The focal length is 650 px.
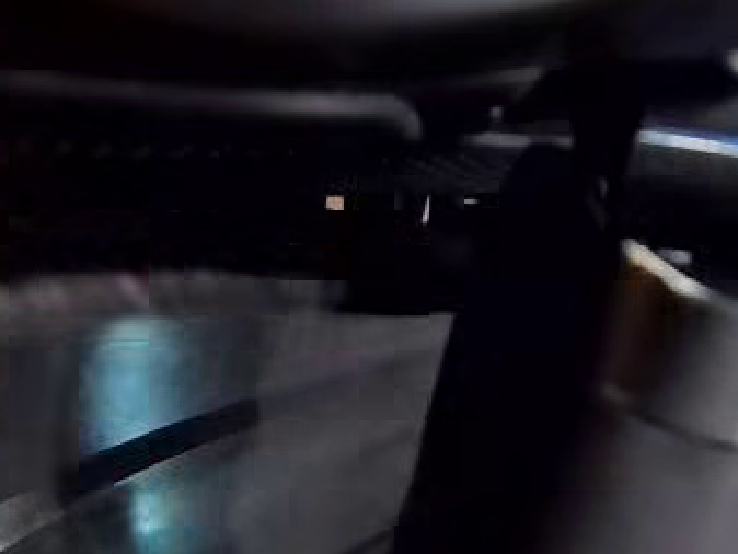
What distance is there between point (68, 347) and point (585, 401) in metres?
0.072

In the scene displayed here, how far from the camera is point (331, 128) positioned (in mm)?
62

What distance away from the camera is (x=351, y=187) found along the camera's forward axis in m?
0.082

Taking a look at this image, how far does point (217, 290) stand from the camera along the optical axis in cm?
9.3

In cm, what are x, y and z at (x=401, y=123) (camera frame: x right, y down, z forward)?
(0.3, -1.4, 6.3)

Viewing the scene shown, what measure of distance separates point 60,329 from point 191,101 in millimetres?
45

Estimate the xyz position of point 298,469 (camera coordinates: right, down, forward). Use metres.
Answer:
(-0.013, 0.038, 0.123)

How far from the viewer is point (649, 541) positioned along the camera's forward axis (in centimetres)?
4.9

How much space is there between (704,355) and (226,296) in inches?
2.57

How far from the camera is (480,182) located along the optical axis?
0.250 feet

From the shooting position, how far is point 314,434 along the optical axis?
0.398 feet

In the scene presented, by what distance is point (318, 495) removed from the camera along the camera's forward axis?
0.411 ft

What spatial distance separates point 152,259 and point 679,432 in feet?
0.217

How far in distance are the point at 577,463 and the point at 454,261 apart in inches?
1.80

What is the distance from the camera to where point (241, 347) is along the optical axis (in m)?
0.103

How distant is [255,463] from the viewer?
11.8cm

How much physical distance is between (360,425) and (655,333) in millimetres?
85

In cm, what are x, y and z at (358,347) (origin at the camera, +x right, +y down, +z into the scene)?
(-0.2, 1.2, 11.2)
